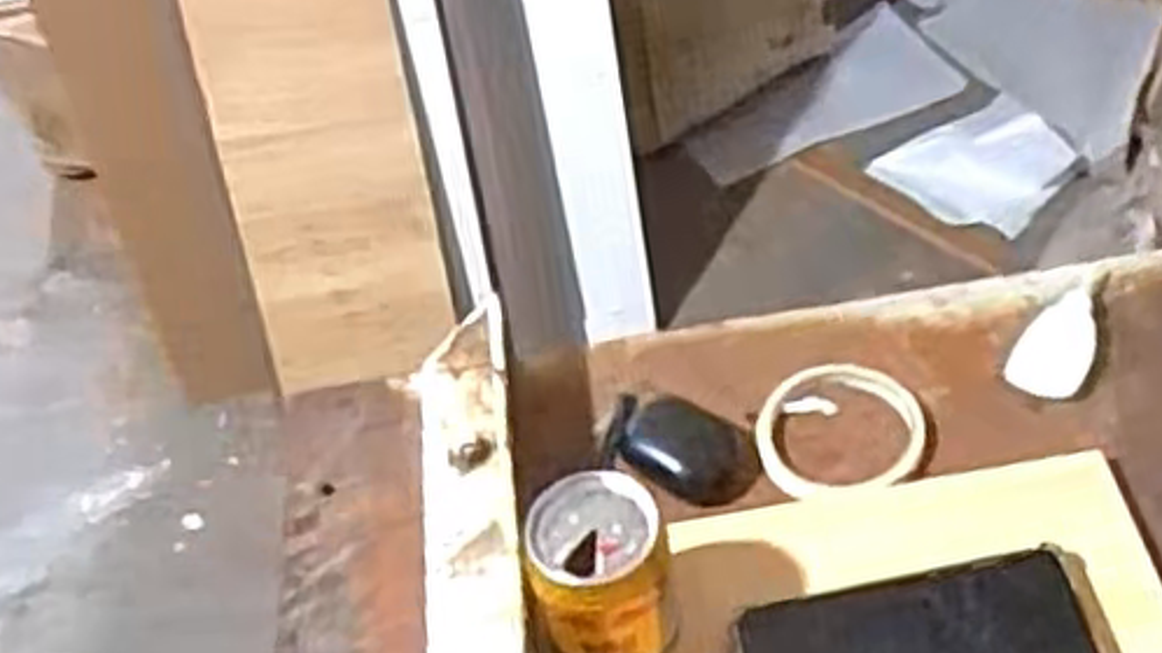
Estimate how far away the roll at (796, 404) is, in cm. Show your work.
Edges: (753, 431), (930, 431)
Real size ≈ 9.6 cm
Apparent size = 930 - 753 = 177 px
Focal length ≈ 1440 px
Depth = focal length × real size / apparent size = 1440 × 9.6 / 177 = 78.1 cm
